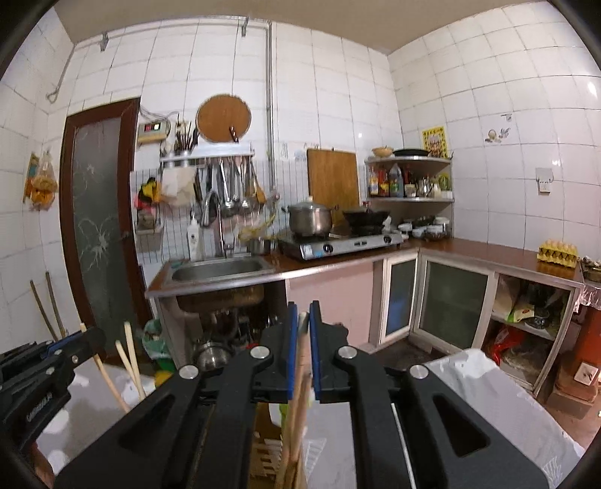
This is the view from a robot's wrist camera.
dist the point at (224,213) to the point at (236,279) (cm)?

52.8

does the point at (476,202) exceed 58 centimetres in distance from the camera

Yes.

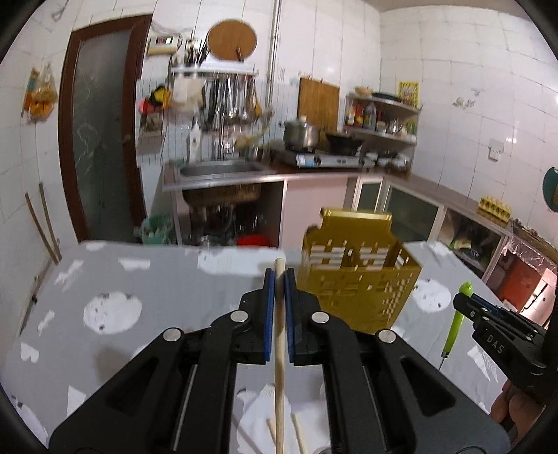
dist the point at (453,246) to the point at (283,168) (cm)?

127.4

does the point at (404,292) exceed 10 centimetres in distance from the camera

Yes.

